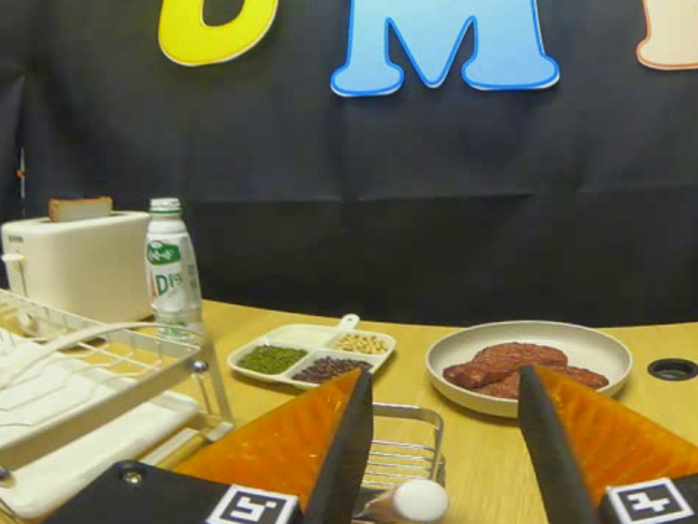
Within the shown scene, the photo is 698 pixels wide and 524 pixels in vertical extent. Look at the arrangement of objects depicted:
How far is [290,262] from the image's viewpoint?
0.745 m

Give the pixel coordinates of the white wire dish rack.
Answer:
(10, 352)

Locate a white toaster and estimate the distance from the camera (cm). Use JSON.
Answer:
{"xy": [76, 264], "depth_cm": 48.9}

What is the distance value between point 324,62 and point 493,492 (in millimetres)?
667

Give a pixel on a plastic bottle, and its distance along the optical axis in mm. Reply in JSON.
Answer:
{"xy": [171, 271], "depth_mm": 506}

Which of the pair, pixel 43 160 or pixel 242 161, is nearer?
pixel 242 161

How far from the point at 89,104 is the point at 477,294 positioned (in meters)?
0.834

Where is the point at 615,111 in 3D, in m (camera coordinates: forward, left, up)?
(0.552, -0.361, 0.230)

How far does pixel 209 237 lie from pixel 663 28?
80.5 cm

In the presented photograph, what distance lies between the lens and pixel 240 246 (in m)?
0.767

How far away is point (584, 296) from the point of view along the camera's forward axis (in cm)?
61.5

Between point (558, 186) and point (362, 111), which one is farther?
point (362, 111)

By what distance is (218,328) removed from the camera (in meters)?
0.612

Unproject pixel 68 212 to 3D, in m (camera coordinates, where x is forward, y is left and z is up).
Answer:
(0.535, 0.363, 0.052)

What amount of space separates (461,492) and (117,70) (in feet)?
3.073

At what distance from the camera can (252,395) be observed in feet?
1.411

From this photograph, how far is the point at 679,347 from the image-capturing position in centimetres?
42.3

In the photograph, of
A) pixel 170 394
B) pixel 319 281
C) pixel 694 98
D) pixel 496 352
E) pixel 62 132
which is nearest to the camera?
pixel 170 394

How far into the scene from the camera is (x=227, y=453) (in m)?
0.107

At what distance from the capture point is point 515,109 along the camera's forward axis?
59.9 cm
